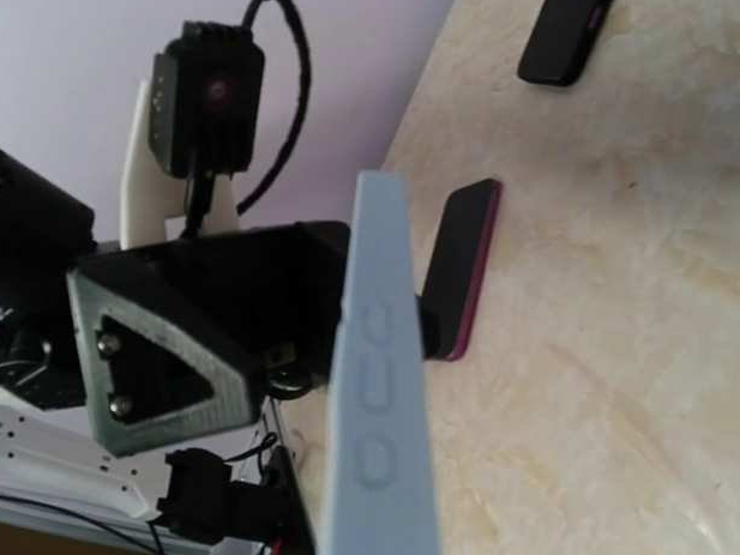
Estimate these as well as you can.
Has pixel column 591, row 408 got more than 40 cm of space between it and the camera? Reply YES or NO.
NO

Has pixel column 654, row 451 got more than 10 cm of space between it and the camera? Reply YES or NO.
YES

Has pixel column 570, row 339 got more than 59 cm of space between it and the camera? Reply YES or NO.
NO

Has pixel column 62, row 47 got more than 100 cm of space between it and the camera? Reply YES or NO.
NO

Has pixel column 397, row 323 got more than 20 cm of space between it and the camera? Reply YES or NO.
NO

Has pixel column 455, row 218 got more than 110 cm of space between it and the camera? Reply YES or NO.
NO

